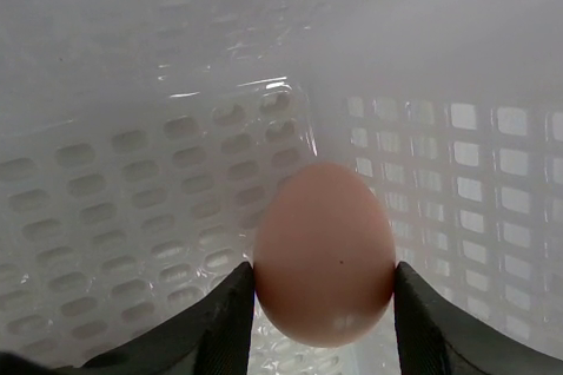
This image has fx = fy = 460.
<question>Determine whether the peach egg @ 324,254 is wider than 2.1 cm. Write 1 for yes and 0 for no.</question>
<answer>1</answer>
